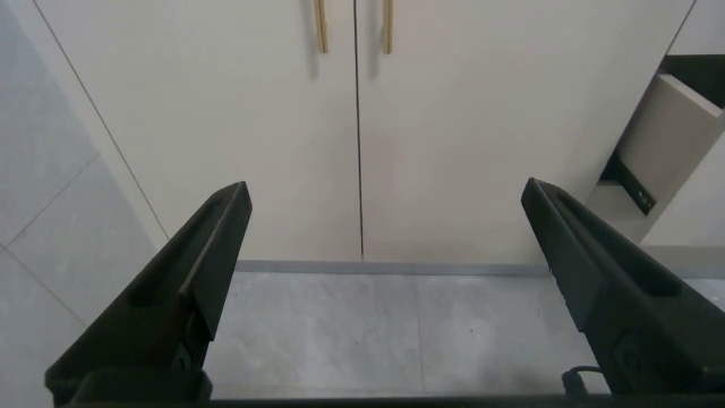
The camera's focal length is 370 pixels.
Input: Estimate the camera's range to the surface at (x=24, y=299). (in centimetres)
Output: Its depth is about 47.6 centimetres.
Input: How much distance separates the camera from the surface at (x=352, y=107) in centimetres?
Output: Estimated at 52.9 centimetres.
Input: the depth at the surface at (x=668, y=138) in centimetres?
Output: Close to 48.9 centimetres.
Input: So how far away from us is the surface at (x=489, y=81) in this picture in centimetres?
Output: 49.9 centimetres or so.
Input: I'm wondering how far the surface at (x=24, y=299) is from the surface at (x=668, y=138). (in centimetres)
Output: Just about 87.3 centimetres.
Input: Could you estimate how far the surface at (x=630, y=98) is from the camera in centimetres?
Output: About 51.0 centimetres from the camera.
